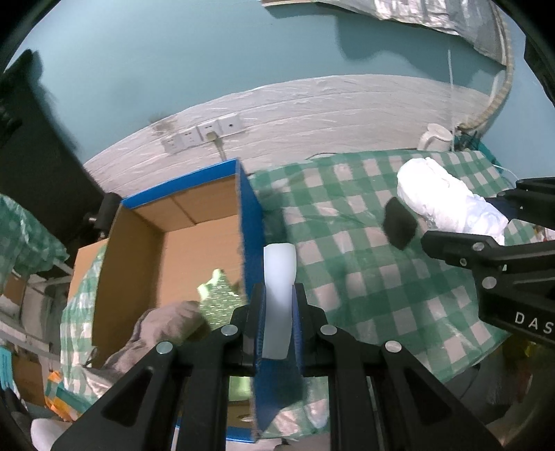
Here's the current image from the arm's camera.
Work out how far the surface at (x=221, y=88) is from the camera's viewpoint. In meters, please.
0.59 m
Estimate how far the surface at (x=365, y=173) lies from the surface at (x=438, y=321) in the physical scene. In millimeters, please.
287 mm
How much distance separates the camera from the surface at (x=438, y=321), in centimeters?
21 cm
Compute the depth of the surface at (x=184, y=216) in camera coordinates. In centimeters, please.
35 cm
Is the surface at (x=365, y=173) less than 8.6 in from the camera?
No
